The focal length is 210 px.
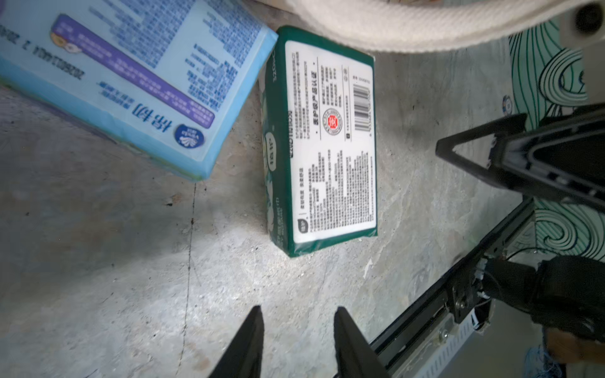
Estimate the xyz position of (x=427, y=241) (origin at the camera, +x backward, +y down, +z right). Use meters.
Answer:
(-0.307, 0.066, 0.187)

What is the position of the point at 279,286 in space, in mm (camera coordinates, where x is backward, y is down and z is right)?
(-197, 81, -17)

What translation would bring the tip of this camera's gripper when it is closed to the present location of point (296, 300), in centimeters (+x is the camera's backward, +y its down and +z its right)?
(-11.1, 4.8, -0.1)

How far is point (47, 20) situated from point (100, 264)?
12.3 centimetres

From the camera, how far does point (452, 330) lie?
1.106 ft

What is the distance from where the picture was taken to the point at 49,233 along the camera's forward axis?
0.126 metres

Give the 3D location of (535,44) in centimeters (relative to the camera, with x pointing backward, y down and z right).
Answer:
(-44.4, -29.1, 49.8)

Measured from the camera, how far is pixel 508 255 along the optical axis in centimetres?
43.9

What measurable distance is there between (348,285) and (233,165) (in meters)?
0.173

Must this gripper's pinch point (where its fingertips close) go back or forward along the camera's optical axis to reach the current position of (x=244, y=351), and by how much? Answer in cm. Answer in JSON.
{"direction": "back", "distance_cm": 2.8}

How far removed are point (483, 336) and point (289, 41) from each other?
0.554 meters

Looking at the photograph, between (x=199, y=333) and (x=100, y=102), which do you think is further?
(x=199, y=333)

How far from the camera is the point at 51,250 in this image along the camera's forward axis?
12.6 cm

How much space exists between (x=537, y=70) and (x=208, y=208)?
70.1cm

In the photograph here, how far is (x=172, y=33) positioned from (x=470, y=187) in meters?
0.450

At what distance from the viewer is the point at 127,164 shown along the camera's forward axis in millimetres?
142

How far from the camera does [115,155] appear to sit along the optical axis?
0.139 metres

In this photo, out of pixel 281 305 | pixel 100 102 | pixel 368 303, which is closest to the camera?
pixel 100 102

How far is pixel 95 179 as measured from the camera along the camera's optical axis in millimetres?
135

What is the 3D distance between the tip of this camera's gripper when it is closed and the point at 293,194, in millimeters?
65

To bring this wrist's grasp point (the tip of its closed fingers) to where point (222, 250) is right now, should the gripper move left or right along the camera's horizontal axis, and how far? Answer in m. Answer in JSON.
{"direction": "left", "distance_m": 0.061}

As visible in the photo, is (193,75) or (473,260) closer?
(193,75)

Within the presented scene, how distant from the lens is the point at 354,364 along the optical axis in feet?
0.217

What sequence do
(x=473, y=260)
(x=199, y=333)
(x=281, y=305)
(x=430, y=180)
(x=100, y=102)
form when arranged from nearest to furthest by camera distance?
(x=100, y=102), (x=199, y=333), (x=281, y=305), (x=430, y=180), (x=473, y=260)

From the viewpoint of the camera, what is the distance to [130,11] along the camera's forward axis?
0.097m

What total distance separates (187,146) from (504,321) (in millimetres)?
649

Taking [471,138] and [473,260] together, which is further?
[473,260]
